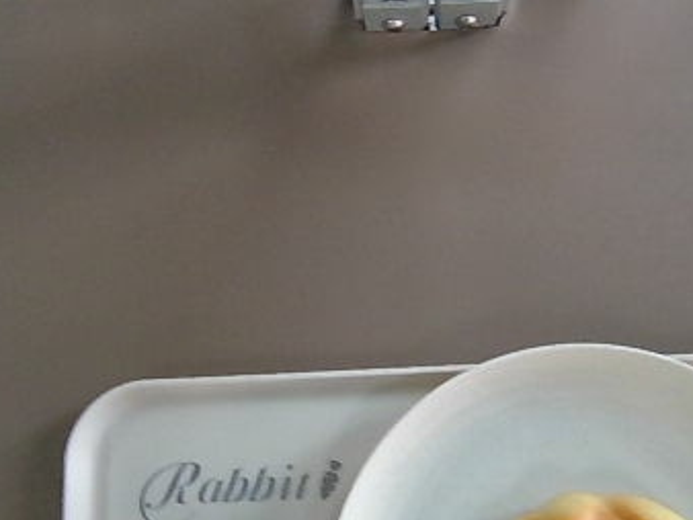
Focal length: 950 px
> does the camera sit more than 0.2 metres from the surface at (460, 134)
yes
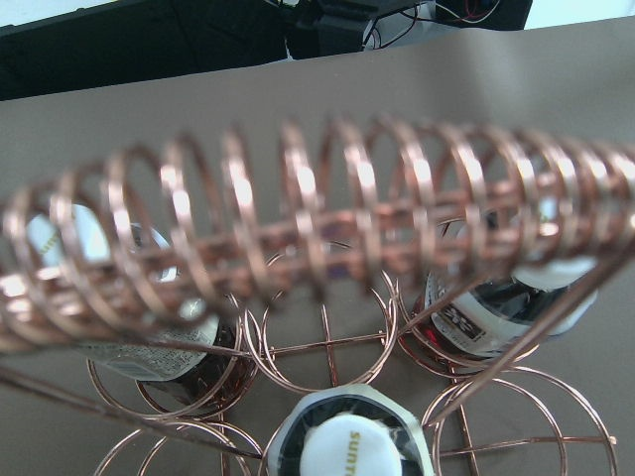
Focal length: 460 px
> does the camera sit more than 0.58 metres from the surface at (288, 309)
no
